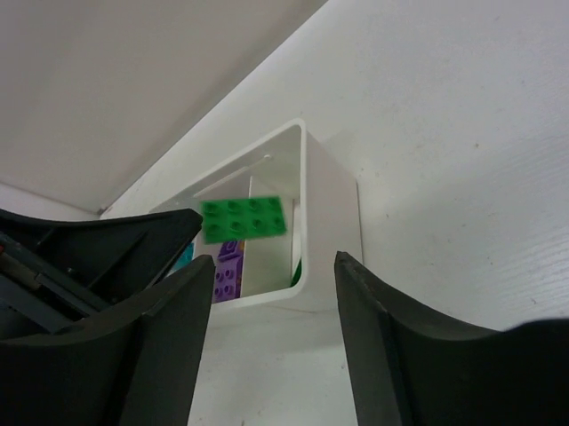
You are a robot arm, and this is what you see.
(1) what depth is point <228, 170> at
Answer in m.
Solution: ~0.340 m
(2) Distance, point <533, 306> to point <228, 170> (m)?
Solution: ~0.262 m
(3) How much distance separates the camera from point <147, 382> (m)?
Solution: ~0.080 m
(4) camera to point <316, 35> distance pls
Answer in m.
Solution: ~0.471 m
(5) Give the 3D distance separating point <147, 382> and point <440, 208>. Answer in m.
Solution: ~0.248 m
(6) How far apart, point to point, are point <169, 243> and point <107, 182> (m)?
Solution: ~0.698 m
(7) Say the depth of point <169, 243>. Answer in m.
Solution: ~0.219 m
